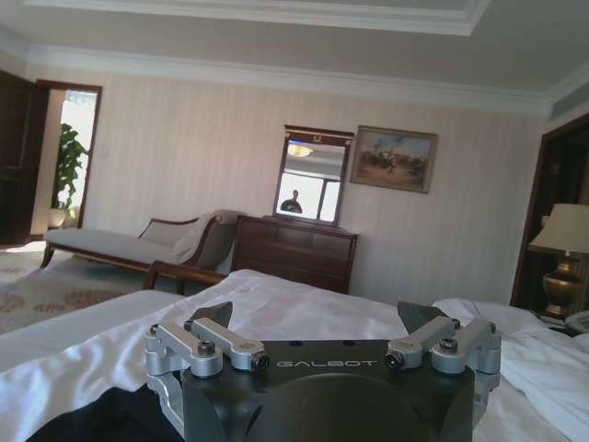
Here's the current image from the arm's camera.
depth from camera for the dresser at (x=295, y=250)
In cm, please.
344 cm
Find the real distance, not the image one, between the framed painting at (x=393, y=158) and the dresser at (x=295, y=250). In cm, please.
139 cm
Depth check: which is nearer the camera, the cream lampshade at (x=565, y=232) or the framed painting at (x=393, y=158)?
the cream lampshade
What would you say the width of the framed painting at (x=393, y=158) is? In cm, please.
80 cm
